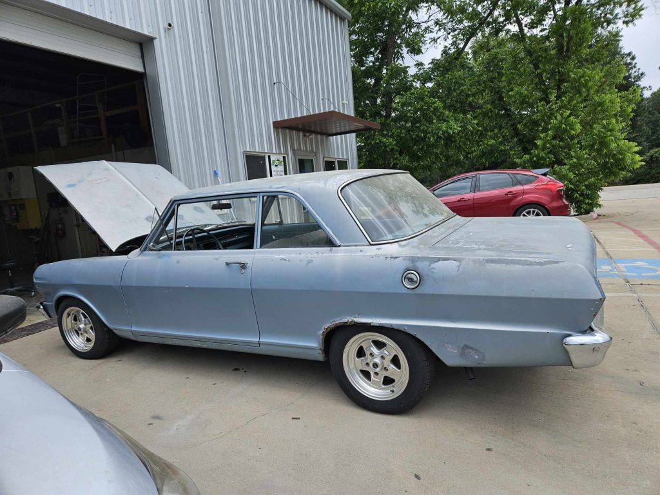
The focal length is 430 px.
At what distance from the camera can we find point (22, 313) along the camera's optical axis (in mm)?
1733

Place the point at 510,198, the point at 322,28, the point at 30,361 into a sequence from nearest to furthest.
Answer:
the point at 30,361
the point at 510,198
the point at 322,28

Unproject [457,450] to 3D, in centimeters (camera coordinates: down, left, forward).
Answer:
(120, -75, 256)

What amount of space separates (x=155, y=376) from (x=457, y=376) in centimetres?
261

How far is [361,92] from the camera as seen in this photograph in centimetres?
1836

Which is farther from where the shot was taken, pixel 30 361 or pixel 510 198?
pixel 510 198

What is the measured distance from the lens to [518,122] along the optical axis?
14.6 meters

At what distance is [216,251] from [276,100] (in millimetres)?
7164

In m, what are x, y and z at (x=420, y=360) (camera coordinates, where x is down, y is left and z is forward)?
(0.71, -0.57, 2.74)

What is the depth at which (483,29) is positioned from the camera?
54.3 ft

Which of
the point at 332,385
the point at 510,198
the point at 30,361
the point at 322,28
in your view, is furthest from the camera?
the point at 322,28

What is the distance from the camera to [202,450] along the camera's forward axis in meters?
2.74

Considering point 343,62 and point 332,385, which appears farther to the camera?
point 343,62

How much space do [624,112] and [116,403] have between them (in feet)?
52.4

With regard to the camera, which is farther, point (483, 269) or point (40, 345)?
point (40, 345)

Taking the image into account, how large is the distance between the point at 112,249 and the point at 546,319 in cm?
386

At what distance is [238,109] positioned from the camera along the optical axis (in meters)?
8.72

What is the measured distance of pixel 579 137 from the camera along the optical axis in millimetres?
13148

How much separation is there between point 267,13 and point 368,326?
8.90m

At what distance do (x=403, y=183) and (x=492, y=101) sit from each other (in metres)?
13.9

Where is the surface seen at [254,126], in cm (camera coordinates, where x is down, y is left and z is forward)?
(-253, 157, 910)

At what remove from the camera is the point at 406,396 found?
9.37 feet

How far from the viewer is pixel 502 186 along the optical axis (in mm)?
9875
